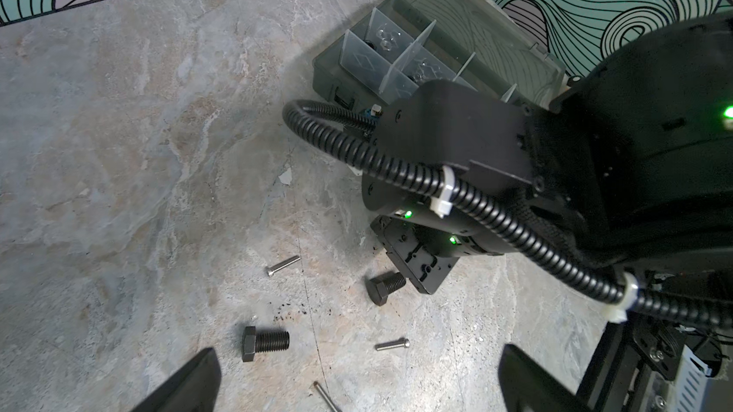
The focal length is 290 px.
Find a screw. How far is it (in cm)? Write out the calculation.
Location: (402, 342)
Opposite edges: (375, 345), (409, 342)
Apparent size = √((409 − 375)² + (345 − 342)²) = 34 px
Physical size ≈ 3.5 cm
Distance from the camera = focal length × physical size / apparent size = 290 × 3.5 / 34 = 29.9 cm
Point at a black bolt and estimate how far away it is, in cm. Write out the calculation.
Location: (272, 340)
Opposite edges: (243, 343), (289, 343)
Apparent size = 289 − 243 = 46 px
Physical size ≈ 4.0 cm
Distance from the camera = focal length × physical size / apparent size = 290 × 4.0 / 46 = 25.2 cm
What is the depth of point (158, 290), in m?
0.27
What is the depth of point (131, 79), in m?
0.33
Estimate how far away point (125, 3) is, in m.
0.37
